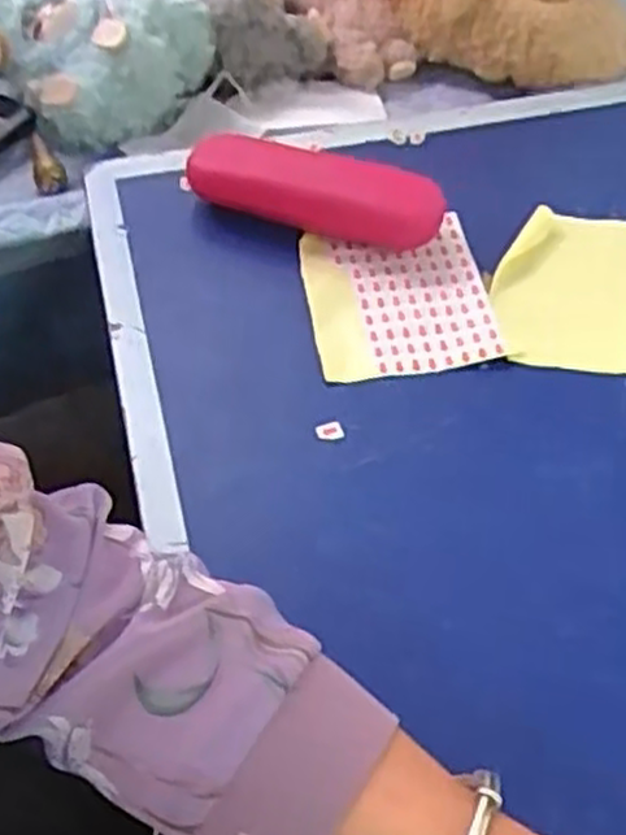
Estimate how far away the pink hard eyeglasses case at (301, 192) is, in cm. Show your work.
Edge pixels: (185, 163), (443, 222)
True size ≈ 15.5 cm
Size in pixels = sqrt((443 - 185)^2 + (222 - 163)^2) = 265 px
Focal length ≈ 950 px
Depth = focal length * true size / size in pixels = 950 * 15.5 / 265 = 55.6 cm
